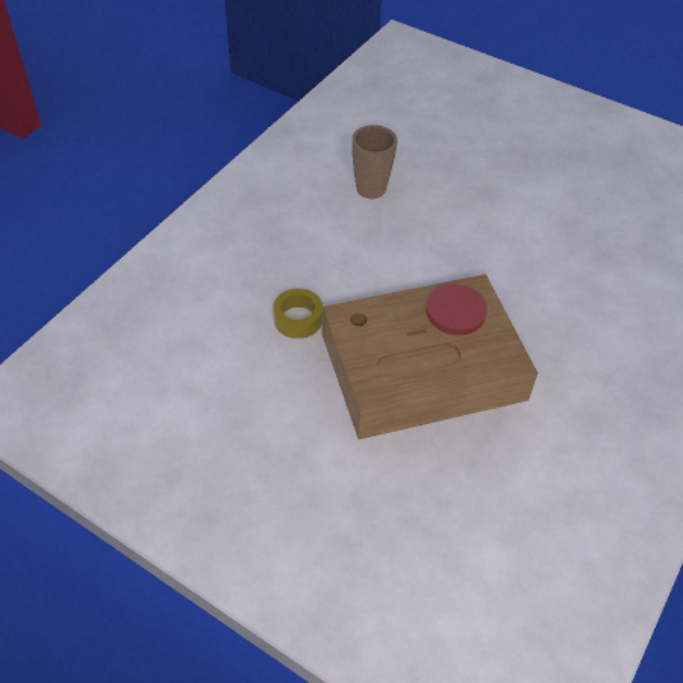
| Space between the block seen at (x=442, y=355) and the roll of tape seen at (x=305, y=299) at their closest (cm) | 0.6 |
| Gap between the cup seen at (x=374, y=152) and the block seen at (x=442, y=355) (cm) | 16.3 |
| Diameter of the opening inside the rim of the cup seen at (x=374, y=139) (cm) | 4.0 |
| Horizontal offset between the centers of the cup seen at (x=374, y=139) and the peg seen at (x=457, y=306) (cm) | 22.4 |
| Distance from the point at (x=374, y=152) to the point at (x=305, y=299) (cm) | 17.7 |
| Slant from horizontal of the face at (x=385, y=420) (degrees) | 90 |
